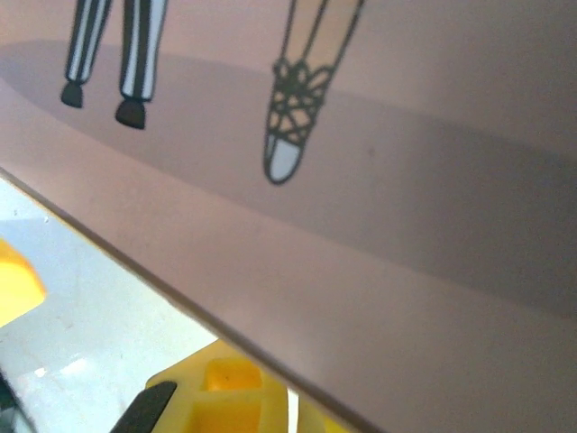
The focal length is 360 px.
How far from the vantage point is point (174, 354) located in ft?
0.58

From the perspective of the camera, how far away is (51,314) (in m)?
0.25

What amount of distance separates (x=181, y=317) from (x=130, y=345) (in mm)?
50

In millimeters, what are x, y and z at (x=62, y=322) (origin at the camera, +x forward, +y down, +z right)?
(240, 72, -153)

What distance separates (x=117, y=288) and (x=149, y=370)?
0.05 m

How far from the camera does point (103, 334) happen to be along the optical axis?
213mm

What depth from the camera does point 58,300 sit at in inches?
9.49

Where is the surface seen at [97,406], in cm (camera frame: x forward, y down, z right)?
(22.2, 12.0, -12.0)

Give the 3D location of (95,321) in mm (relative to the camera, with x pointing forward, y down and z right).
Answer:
(216, 65, -118)

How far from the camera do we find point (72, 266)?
0.744 ft

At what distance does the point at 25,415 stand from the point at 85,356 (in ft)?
0.41

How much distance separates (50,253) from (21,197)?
0.185ft

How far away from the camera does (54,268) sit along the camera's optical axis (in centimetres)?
24.1

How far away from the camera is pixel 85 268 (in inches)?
8.60

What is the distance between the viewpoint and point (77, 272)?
0.22m

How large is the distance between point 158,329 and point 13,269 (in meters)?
0.09

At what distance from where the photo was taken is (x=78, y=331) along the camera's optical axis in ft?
0.75

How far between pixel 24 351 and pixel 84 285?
0.12 metres
